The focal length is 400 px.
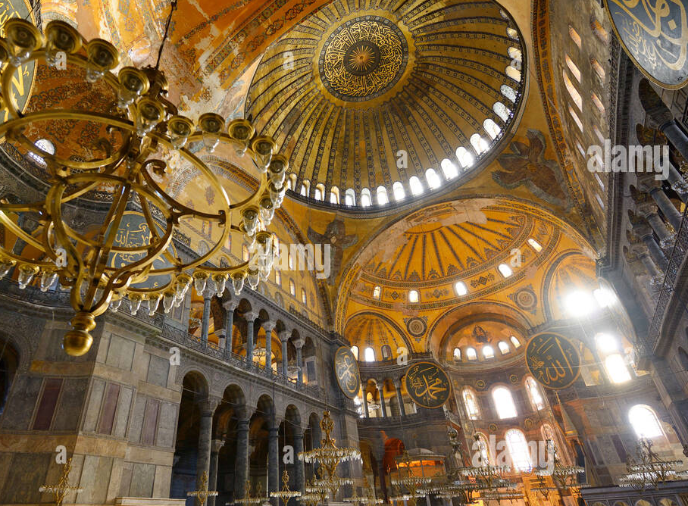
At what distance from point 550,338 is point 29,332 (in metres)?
18.4

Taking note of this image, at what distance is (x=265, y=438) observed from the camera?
50.9 feet

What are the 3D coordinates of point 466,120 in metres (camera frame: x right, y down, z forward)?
(5.26, -5.78, 19.52)

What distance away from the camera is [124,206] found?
326 cm

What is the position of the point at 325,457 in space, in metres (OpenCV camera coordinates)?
(-0.46, 4.79, 8.90)

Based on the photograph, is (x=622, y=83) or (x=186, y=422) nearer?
(x=622, y=83)

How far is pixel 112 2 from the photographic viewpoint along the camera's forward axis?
8744mm

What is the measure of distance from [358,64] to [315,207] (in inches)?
250

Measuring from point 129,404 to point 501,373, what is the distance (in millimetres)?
20509

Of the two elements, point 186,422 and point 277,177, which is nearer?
point 277,177

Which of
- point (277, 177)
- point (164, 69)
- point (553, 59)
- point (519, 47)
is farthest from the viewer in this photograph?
point (519, 47)

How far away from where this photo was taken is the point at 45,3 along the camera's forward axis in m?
7.45

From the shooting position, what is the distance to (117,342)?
8.70 metres

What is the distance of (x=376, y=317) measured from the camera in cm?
2292

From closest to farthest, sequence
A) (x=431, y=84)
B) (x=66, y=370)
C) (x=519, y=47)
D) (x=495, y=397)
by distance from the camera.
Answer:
(x=66, y=370)
(x=519, y=47)
(x=431, y=84)
(x=495, y=397)

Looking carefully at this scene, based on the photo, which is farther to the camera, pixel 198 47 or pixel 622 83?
pixel 198 47

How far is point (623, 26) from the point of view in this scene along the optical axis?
657 centimetres

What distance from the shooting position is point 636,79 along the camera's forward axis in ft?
26.2

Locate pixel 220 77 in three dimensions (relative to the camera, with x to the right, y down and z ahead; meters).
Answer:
(-3.38, -4.66, 10.85)

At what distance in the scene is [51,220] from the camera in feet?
10.0

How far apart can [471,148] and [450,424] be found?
1318cm

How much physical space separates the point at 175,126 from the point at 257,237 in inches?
53.2

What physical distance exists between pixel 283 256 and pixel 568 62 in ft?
38.0
